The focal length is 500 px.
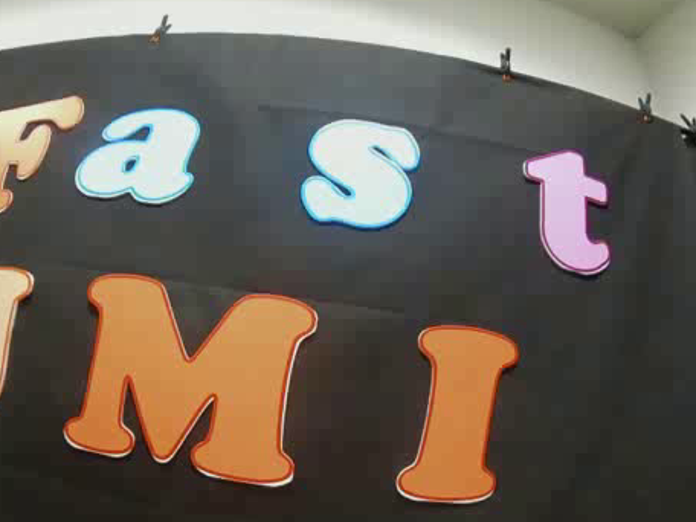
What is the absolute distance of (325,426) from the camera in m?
0.69

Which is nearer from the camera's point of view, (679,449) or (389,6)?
(679,449)

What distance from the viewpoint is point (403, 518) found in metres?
0.64

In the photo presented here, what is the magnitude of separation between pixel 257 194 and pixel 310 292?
22.4 centimetres

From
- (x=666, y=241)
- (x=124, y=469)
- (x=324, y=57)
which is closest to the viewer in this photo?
(x=124, y=469)

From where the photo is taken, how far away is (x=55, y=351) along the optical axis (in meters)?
0.70

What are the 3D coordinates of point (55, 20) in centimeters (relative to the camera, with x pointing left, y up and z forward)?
(94.8, 99.3, 128.4)

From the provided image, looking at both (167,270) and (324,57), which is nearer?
(167,270)

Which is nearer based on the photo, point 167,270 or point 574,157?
point 167,270

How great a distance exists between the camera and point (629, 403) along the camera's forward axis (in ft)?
2.48

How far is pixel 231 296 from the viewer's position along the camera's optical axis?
2.502 ft

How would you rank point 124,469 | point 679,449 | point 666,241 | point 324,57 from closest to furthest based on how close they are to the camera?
point 124,469, point 679,449, point 666,241, point 324,57

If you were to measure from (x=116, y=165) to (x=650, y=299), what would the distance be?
1058 millimetres

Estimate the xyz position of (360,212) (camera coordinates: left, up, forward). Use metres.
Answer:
(-0.022, 0.096, 0.857)

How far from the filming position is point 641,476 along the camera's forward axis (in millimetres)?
697

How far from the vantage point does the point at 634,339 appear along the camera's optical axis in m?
0.81

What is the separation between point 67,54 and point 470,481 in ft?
4.46

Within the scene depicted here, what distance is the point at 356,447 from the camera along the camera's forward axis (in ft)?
2.23

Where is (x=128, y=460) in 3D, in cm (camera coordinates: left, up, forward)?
(33.3, -32.9, 64.3)

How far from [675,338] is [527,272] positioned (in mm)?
357

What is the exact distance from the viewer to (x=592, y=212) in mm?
925

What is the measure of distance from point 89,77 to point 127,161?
33.8 cm

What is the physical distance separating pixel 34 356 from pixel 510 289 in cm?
81.2
